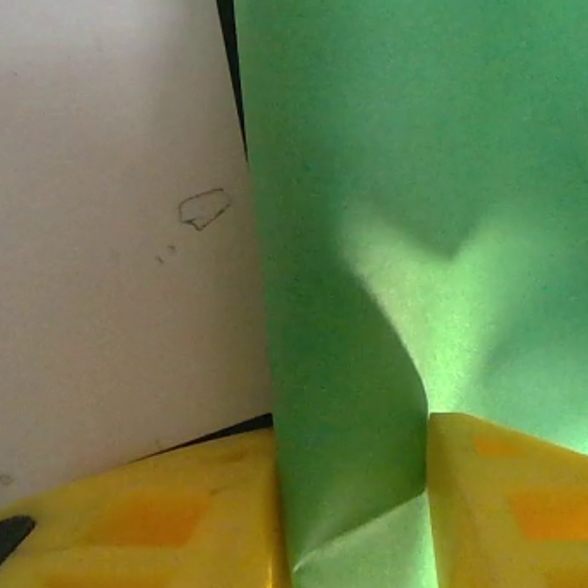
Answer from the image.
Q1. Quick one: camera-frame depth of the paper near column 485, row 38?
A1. 90 millimeters.

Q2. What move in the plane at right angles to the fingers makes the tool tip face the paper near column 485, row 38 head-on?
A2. 17 millimeters to the right, 51 millimeters up.

